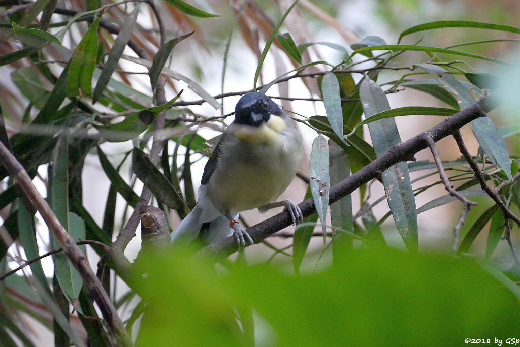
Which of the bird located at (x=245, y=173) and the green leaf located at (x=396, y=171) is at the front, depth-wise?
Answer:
green leaf
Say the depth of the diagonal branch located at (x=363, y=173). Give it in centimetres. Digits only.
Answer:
56.6
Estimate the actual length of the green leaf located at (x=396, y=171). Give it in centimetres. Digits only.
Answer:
14.4
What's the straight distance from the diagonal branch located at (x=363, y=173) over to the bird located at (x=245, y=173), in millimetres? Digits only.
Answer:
174
